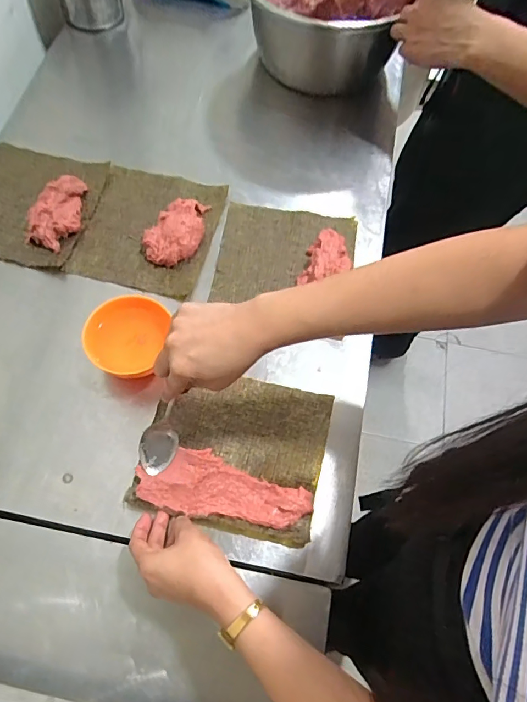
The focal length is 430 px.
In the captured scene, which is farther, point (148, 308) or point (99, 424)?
point (148, 308)

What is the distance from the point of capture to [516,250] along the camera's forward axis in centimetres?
32.4

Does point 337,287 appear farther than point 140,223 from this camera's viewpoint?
No

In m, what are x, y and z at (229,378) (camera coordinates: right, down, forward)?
(-0.032, 0.028, 0.383)

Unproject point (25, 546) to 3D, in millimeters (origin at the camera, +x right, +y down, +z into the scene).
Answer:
(-257, 211, 422)

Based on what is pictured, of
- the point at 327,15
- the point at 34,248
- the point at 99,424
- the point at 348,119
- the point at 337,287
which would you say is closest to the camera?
the point at 337,287

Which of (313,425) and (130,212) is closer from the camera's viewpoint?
(313,425)

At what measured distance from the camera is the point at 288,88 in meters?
0.815

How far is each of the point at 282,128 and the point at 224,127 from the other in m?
0.094

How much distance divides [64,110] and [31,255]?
34.3 cm

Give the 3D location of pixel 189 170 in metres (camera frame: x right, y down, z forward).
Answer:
(-0.116, -0.262, 0.707)

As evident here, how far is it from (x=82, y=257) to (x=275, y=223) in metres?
0.273

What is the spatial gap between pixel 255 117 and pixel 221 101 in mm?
68

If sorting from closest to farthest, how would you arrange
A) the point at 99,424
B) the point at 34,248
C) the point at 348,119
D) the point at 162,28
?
1. the point at 99,424
2. the point at 34,248
3. the point at 348,119
4. the point at 162,28

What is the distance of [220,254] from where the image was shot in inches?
24.89

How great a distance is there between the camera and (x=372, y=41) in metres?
0.719

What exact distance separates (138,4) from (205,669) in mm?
1136

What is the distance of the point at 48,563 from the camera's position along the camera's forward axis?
418 mm

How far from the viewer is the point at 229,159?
0.726m

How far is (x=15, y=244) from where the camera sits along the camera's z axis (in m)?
0.612

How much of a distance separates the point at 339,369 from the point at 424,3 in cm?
47.7

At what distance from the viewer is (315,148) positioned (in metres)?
0.757

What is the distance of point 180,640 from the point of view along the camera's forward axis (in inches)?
15.20
